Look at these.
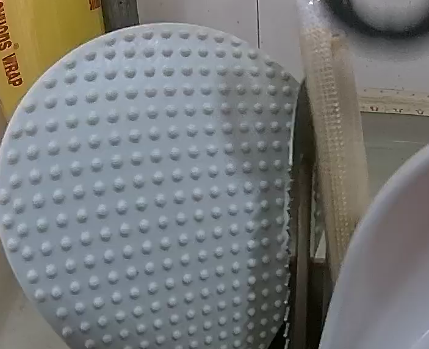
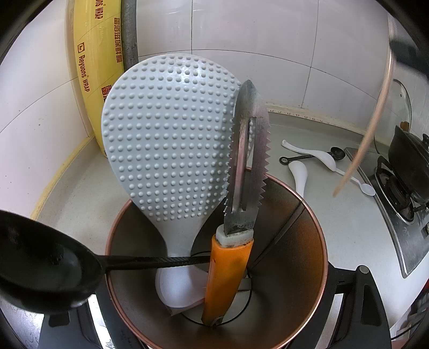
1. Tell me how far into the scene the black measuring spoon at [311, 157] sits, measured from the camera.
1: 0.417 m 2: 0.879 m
1
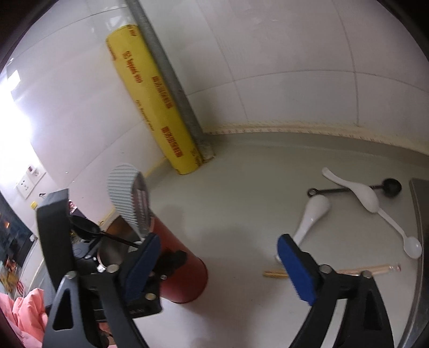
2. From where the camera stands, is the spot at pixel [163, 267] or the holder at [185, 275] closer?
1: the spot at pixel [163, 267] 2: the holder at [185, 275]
1
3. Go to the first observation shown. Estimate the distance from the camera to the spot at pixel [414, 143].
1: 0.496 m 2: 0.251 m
1
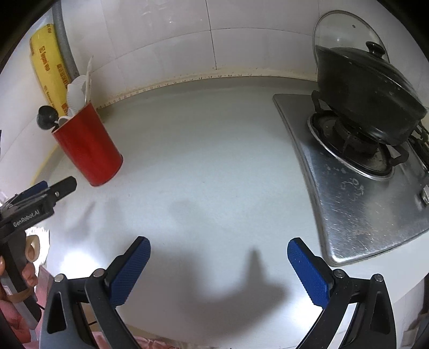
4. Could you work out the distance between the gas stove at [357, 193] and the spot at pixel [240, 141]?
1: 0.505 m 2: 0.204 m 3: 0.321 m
2
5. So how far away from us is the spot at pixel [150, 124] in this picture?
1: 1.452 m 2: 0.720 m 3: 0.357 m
3
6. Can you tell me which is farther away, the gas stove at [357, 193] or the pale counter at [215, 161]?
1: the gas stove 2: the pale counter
2
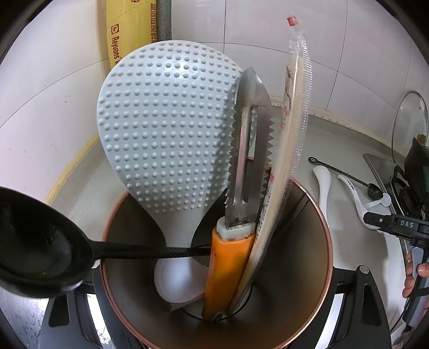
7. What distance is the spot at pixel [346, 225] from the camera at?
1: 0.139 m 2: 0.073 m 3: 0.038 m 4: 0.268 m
4
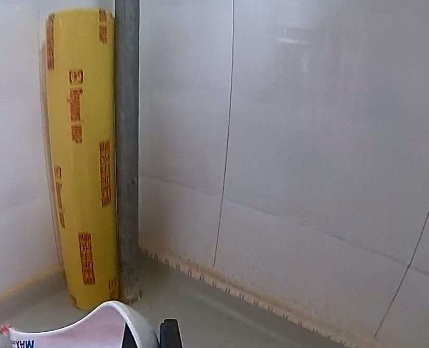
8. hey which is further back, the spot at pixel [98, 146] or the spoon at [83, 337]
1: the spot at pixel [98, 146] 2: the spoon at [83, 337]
1
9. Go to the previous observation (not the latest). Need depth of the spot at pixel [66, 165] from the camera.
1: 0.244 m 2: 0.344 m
2
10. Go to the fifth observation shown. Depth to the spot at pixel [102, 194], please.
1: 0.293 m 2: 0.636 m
1
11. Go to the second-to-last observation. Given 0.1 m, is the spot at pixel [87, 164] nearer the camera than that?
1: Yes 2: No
2
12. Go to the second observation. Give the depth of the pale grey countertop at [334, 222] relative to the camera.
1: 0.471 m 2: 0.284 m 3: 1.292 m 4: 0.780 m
2
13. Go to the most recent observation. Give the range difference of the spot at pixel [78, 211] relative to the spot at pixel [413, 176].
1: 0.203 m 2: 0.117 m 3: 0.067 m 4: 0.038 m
3
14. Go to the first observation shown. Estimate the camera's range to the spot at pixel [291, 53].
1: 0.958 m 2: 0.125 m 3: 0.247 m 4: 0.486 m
4
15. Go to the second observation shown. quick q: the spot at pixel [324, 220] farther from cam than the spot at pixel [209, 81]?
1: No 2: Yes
2
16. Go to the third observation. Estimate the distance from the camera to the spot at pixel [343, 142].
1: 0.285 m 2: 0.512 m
1
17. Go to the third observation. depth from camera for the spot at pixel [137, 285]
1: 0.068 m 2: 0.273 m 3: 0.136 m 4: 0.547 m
1
